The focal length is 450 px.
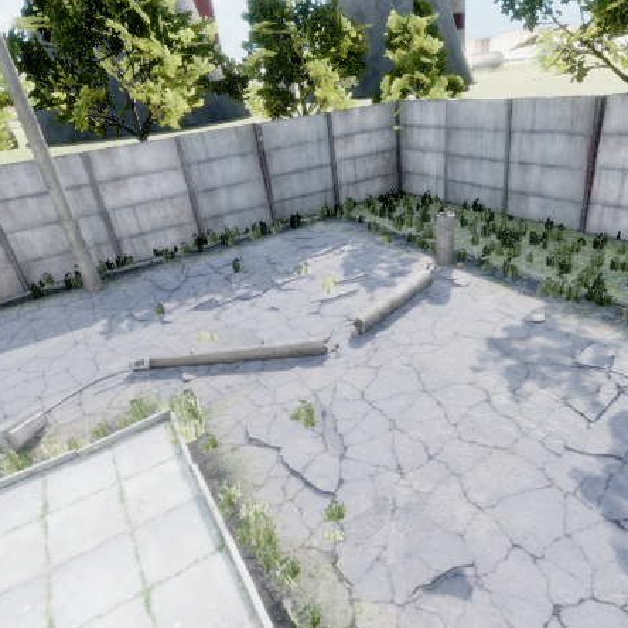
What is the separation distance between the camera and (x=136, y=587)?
5.27 metres

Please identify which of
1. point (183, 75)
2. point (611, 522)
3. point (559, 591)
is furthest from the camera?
point (183, 75)

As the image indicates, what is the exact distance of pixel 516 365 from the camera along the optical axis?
26.5 feet

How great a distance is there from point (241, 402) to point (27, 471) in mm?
3416

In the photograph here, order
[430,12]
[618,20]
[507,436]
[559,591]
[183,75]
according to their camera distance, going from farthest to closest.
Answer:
[183,75] → [430,12] → [618,20] → [507,436] → [559,591]

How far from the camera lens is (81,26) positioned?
1883 centimetres

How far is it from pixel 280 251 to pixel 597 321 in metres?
9.62

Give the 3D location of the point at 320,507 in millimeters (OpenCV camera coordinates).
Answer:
(94, 2573, 5921)

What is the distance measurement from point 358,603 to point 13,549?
461 cm

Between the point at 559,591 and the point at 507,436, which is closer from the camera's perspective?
the point at 559,591

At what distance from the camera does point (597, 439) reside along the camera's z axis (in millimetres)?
6248

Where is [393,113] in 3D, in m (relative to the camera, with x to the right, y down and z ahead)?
(3.35, -8.26, 18.96)

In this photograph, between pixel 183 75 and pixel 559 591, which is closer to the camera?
pixel 559 591

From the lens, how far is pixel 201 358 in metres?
9.32

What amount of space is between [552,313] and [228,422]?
710 cm

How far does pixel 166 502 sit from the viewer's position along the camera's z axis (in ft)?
20.8

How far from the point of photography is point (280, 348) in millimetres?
9179

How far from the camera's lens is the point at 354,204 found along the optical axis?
1945 centimetres

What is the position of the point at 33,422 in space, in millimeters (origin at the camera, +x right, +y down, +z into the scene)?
(-4749, 1851, 7826)

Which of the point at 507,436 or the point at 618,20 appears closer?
the point at 507,436

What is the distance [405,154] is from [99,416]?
1612 centimetres

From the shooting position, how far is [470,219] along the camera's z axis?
1592cm

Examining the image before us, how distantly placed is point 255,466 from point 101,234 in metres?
11.5
